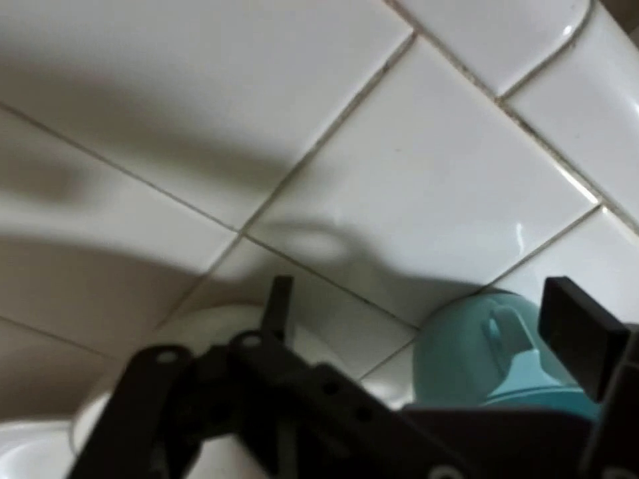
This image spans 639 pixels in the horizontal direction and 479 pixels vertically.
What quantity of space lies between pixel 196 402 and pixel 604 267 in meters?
0.196

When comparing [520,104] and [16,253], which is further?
[16,253]

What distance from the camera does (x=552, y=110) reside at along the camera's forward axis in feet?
0.561

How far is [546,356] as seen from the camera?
18.0 centimetres

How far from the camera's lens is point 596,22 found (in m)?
0.152

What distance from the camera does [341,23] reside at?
0.495 ft

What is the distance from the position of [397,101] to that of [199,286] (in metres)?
0.120

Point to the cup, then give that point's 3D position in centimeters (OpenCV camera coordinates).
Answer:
(458, 358), at (5.7, 4.9, 20.0)

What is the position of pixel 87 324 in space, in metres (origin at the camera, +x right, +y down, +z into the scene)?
(-0.111, 0.041, 0.236)

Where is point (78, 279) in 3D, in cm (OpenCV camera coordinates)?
(-10.6, 1.7, 21.7)

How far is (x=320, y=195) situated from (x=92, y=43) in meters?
0.092

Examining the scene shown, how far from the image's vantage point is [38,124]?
170 mm

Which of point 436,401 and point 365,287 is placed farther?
point 365,287

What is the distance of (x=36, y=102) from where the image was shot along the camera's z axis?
165 millimetres

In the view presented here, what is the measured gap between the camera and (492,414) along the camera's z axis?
94 mm

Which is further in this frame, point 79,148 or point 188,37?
point 79,148

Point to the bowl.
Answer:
(207,328)

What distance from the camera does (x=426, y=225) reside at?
20.4 centimetres

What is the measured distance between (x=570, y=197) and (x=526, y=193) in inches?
0.73
